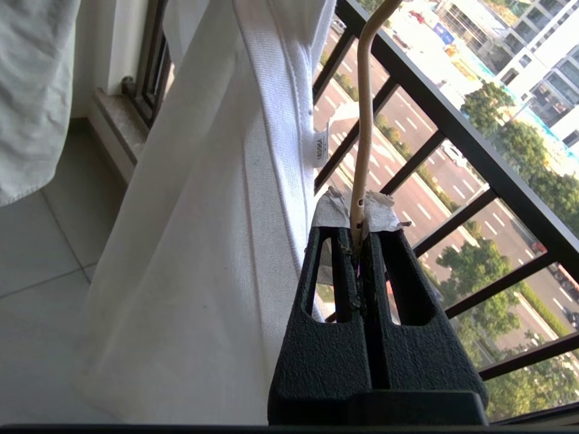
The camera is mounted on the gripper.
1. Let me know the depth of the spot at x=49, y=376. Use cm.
100.5 cm
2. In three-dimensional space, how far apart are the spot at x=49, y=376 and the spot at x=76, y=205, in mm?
496 mm
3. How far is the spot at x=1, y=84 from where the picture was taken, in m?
0.669 m
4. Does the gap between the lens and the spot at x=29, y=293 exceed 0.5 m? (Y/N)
Y
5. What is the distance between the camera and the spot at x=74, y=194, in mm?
1256 mm
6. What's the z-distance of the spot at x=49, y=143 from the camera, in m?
0.820 m
